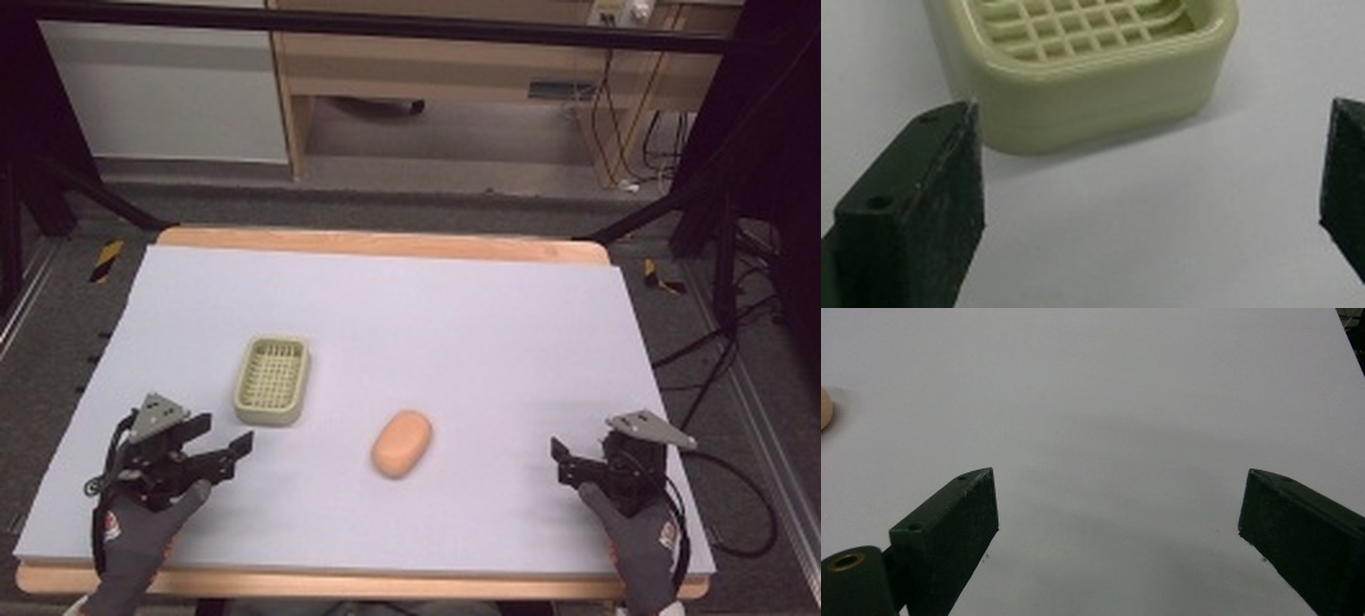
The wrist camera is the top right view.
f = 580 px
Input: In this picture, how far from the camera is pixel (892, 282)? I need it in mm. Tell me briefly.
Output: Relative to the camera, pixel (892, 282) sits at a depth of 71 millimetres.
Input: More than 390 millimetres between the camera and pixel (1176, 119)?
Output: No
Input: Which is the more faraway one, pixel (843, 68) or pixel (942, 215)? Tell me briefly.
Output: Depth comparison of pixel (843, 68) and pixel (942, 215): the farther is pixel (843, 68).
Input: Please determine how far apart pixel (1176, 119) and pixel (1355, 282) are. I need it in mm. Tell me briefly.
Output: The 3D distance between pixel (1176, 119) and pixel (1355, 282) comes to 70 millimetres.
